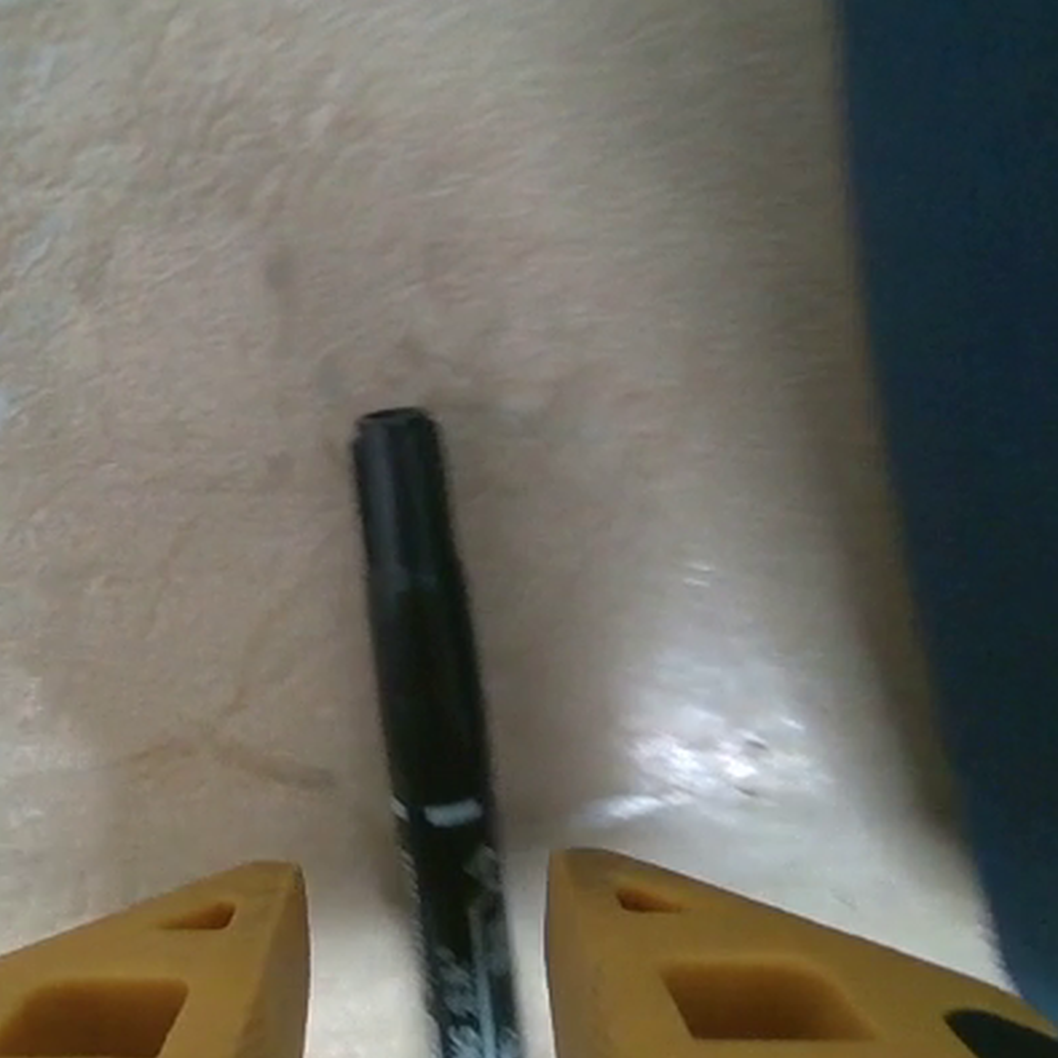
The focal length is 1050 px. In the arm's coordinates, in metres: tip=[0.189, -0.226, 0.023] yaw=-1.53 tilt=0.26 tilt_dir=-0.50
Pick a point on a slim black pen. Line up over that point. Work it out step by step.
Slim black pen: pixel (421, 662)
Where the gripper would land: (417, 897)
Error right in the image ≈ 0.000 m
Error up in the image ≈ 0.022 m
Image right, in the arm's axes = (cos(yaw), sin(yaw)) = (cos(-1.53), sin(-1.53)) = (0.041, -0.999)
Image up, in the arm's axes = (-sin(yaw), cos(yaw)) = (0.999, 0.041)
Move = error right * image right + error up * image up = 0.000 * (0.041, -0.999) + 0.022 * (0.999, 0.041) = (0.022, 0.001) m
Target = tip + move = (0.189, -0.226) + (0.022, 0.001) = (0.211, -0.225) m
Distance to move = sqrt(0.022^2 + 0.001^2) = 0.022 m
Lined up before moving (within 0.02 m)? 0.022 >= 0.02, so no
